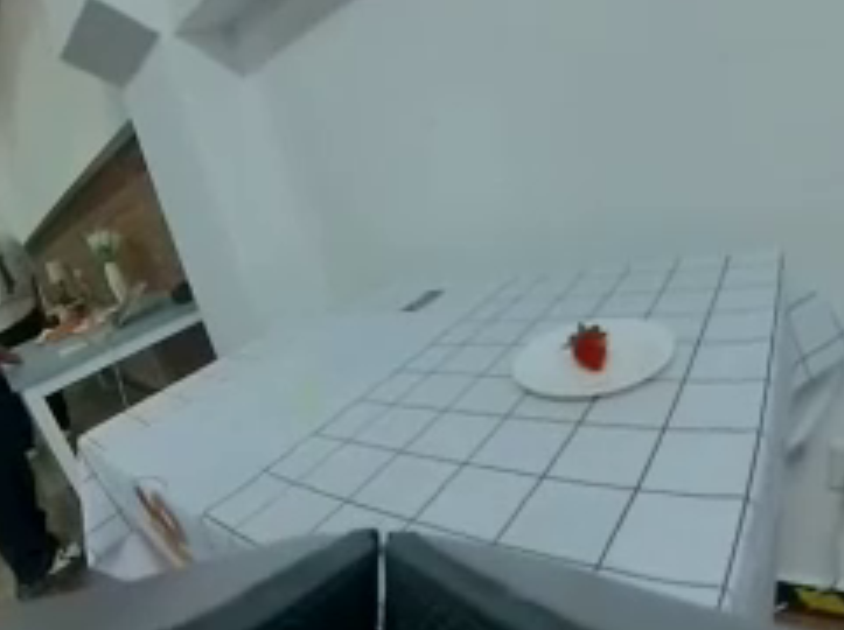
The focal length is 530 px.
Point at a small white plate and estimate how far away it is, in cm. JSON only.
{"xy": [642, 348], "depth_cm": 45.7}
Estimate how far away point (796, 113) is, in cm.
54.8
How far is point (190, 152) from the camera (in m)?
1.272
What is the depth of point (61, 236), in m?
3.454
